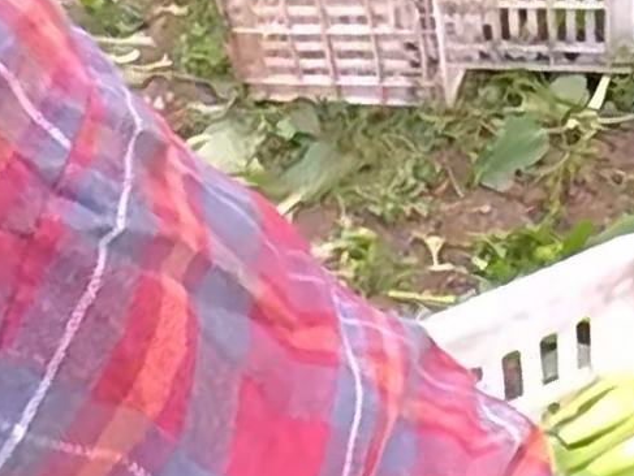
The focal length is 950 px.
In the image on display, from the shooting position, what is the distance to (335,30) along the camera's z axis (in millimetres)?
1240

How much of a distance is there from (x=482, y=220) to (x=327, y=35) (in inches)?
13.74

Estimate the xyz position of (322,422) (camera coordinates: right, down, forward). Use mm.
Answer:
(2, 46, 243)

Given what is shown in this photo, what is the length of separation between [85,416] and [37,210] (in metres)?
0.038

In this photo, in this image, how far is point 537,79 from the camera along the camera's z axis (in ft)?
4.029

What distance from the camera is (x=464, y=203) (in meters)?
1.057

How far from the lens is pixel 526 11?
121.4 centimetres

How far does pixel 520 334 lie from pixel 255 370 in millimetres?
326

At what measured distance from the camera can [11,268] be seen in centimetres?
16.5

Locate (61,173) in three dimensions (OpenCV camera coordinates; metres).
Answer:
(-0.044, -0.012, 0.174)

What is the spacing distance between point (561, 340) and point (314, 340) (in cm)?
34.1

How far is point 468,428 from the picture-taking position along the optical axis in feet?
1.032

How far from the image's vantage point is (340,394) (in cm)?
25.0

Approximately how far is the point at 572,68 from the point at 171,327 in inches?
44.21

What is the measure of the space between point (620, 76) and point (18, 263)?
113.1cm

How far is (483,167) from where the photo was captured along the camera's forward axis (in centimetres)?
110.4

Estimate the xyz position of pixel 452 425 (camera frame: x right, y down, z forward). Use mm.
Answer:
(44, 61, 310)

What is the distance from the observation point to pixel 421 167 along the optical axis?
1141 mm
